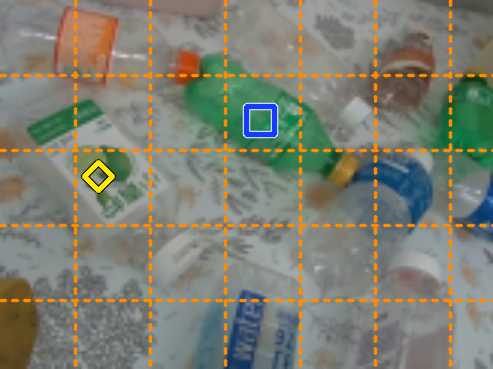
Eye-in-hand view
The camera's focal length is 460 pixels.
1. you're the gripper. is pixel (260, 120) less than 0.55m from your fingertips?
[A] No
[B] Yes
B
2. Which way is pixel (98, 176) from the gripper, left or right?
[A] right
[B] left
B
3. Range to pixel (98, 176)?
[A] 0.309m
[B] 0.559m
A
